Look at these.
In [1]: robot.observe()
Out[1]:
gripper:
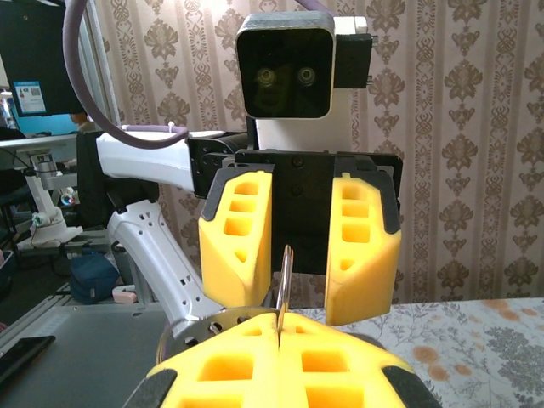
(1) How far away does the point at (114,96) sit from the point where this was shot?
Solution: around 675mm
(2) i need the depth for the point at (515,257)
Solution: around 708mm
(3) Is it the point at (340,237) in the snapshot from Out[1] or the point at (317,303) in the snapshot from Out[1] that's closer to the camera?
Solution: the point at (340,237) in the snapshot from Out[1]
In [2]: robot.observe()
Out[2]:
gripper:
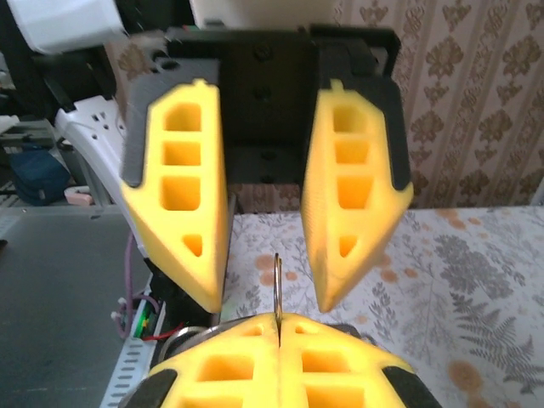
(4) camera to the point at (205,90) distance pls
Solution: around 102mm
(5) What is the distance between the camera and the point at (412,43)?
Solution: around 591mm
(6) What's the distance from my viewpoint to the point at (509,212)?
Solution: around 693mm
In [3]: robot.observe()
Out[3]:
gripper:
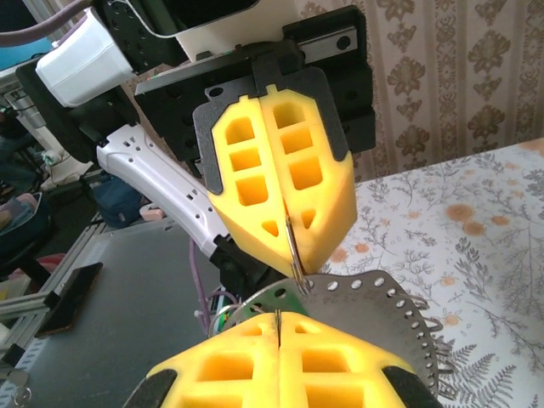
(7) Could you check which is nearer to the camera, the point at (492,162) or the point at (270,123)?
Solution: the point at (270,123)
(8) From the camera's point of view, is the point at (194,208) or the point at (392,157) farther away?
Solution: the point at (392,157)
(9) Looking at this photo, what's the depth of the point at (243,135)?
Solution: around 124mm
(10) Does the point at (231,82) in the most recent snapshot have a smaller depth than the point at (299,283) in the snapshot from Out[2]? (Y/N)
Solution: Y
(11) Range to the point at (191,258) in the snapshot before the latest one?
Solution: around 83mm
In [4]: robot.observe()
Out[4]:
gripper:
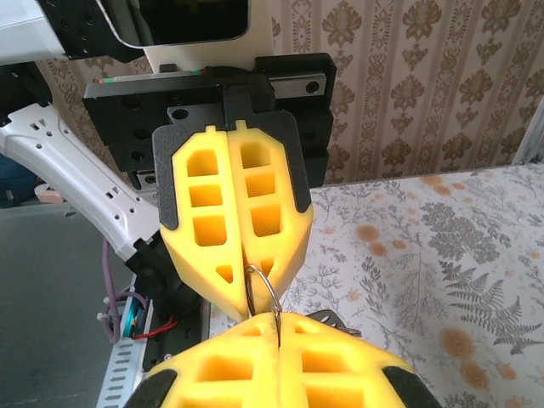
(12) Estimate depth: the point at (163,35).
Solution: around 104mm
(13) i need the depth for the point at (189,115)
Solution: around 122mm
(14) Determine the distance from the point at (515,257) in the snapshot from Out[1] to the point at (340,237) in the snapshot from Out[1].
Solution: around 777mm
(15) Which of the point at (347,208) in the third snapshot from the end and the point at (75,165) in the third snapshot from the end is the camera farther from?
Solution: the point at (75,165) in the third snapshot from the end
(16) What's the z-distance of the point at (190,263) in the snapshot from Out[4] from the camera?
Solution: around 102mm
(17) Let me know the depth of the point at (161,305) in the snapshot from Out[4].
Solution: around 432mm
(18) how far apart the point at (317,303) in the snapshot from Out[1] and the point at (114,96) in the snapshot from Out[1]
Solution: around 633mm
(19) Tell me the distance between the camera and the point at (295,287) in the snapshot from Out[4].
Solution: around 505mm
